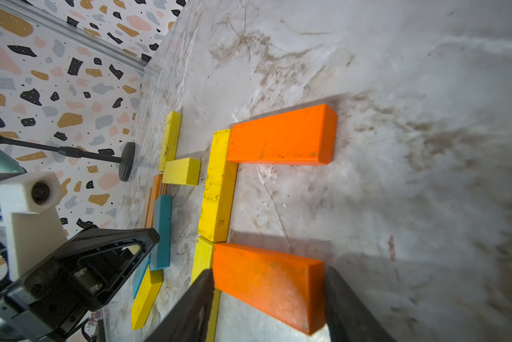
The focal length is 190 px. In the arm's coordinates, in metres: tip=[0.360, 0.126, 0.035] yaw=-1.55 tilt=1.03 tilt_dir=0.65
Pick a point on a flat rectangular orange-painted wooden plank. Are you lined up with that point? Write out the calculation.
Flat rectangular orange-painted wooden plank: at (266, 285)
Spot straight below the gripper: (280, 277)
Gap right in the picture ≈ -0.011 m
Gap up in the picture ≈ -0.006 m
Picture right, in the arm's axes = (cos(yaw), sin(yaw)) = (cos(-1.55), sin(-1.55)) = (0.021, -1.000)
Picture up, in the arm's axes = (-sin(yaw), cos(yaw)) = (1.000, 0.021)
Move = gap right * picture right + gap up * picture up = -0.011 * (0.021, -1.000) + (-0.006) * (1.000, 0.021) = (-0.006, 0.011) m
Goal = tip + move = (0.360, 0.126) + (-0.006, 0.011) = (0.354, 0.137) m
Length of the move = sqrt((-0.006)^2 + 0.011^2) = 0.013 m
Lined up (within 0.02 m)? 0.013 < 0.02, so yes
